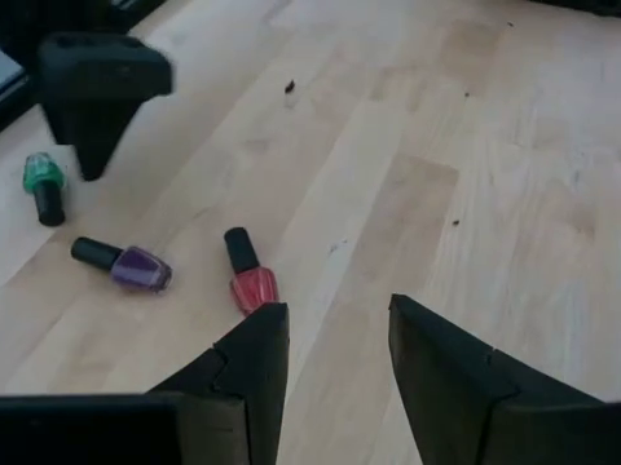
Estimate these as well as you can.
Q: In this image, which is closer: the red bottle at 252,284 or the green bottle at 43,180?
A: red bottle
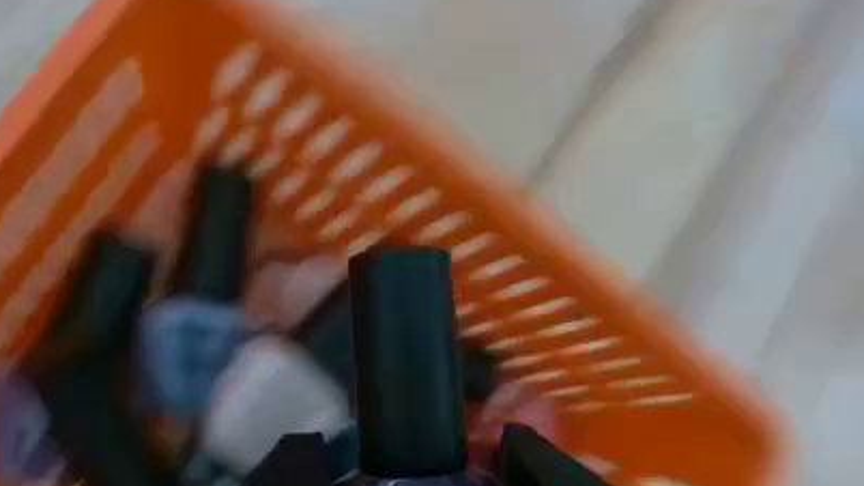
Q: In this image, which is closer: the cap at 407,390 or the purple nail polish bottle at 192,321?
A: cap
